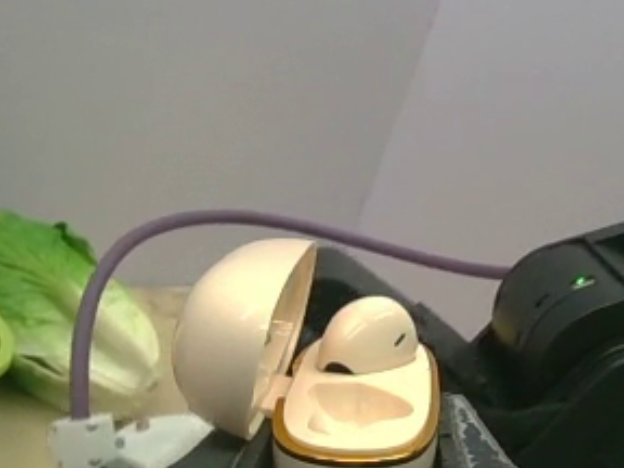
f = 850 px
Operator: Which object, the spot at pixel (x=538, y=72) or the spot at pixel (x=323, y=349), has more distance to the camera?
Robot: The spot at pixel (x=538, y=72) lies farther out.
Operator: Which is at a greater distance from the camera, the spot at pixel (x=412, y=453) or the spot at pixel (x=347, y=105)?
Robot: The spot at pixel (x=347, y=105) is farther.
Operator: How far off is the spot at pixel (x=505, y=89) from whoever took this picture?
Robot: Somewhere near 92.0 cm.
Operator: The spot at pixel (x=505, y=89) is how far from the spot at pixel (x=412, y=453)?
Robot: Estimated: 85.8 cm.
